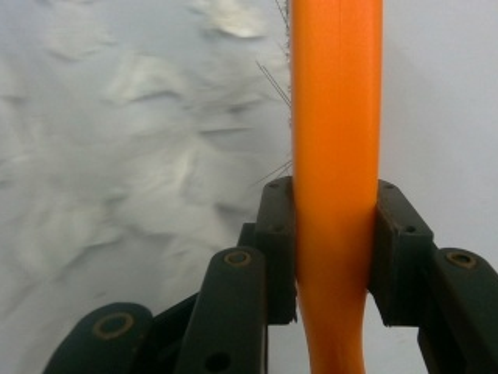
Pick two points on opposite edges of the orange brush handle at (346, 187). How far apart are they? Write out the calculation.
Physical size ≈ 2.0 cm
Opposite edges: (294, 187), (375, 187)
Size in pixels = 375 − 294 = 81 px
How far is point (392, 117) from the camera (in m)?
0.22
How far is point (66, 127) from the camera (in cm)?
19.3
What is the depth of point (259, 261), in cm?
7.1
